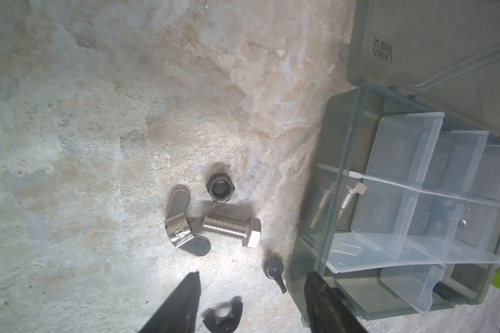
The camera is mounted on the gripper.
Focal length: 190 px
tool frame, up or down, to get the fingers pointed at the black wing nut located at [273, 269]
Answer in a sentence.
To aim directly at the black wing nut located at [273, 269], the end effector must shift, in its own frame, down.
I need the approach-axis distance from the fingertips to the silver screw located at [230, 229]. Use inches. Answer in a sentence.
Looking down the gripper's axis, the fingertips are behind the silver screw located at [230, 229] by 2.6 inches.
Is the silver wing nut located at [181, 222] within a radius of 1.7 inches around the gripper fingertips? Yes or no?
no
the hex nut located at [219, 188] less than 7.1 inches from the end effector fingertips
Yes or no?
yes
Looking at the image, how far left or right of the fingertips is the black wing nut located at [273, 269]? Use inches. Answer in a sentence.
The left/right displacement of the black wing nut located at [273, 269] relative to the tool tip is 0.9 inches to the right.
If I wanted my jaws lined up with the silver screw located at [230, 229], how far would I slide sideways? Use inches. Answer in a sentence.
The lateral shift required before the jaws line up with the silver screw located at [230, 229] is 0.7 inches to the left.
